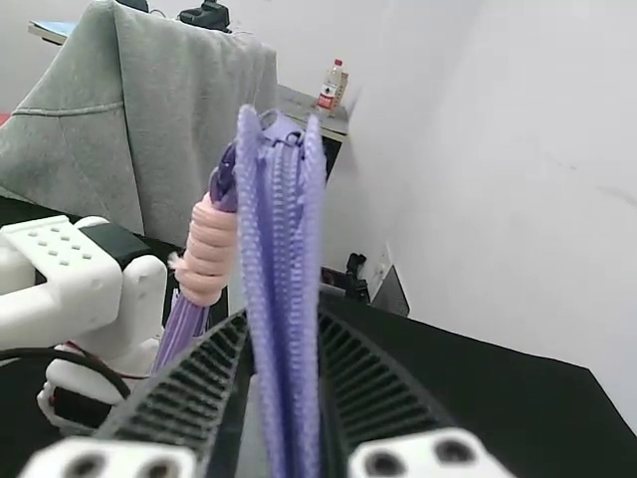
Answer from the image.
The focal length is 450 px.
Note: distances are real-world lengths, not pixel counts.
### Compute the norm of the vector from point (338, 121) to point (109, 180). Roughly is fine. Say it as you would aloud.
one hundred eleven centimetres

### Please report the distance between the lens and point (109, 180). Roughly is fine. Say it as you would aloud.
fifty-three centimetres

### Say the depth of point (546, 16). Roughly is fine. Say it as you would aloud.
ninety-one centimetres

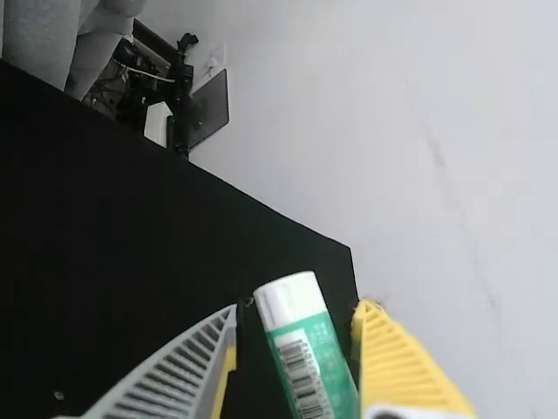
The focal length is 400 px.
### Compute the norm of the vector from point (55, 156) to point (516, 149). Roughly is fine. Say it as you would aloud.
sixty-two centimetres

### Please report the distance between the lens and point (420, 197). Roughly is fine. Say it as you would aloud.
sixty-seven centimetres

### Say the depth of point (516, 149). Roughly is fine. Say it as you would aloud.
sixty centimetres

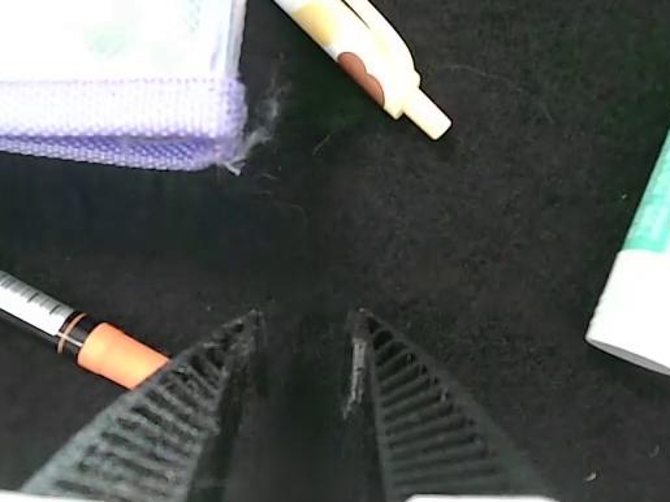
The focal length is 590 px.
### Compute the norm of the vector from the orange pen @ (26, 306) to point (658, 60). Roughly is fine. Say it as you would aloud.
sixteen centimetres

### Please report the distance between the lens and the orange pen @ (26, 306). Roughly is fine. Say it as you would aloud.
thirteen centimetres

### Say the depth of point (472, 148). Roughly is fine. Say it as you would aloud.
fifteen centimetres

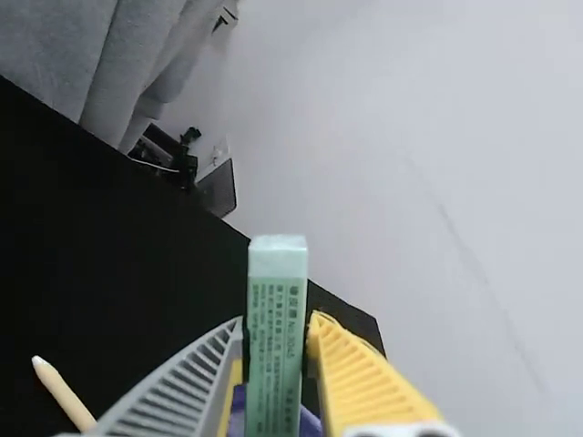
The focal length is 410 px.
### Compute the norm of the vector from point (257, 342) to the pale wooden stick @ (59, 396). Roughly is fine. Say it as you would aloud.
twenty-four centimetres

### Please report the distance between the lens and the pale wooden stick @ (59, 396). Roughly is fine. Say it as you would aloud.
twenty-nine centimetres

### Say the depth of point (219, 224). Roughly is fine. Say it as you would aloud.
fifty-six centimetres

